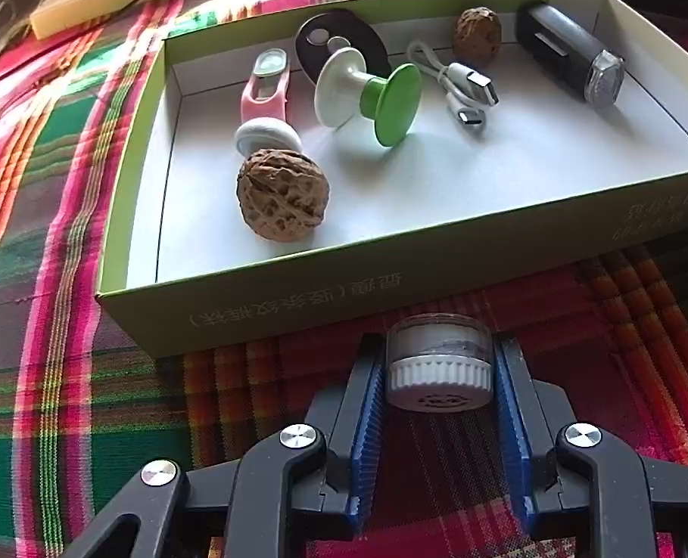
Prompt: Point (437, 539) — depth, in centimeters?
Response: 10.2 cm

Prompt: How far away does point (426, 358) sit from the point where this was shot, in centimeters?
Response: 10.3 cm

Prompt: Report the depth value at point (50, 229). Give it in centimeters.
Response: 17.7 cm

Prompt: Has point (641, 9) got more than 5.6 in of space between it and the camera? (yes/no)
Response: Yes

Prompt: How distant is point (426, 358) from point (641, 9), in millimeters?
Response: 276 mm

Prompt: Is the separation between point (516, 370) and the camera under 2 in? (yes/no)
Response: No

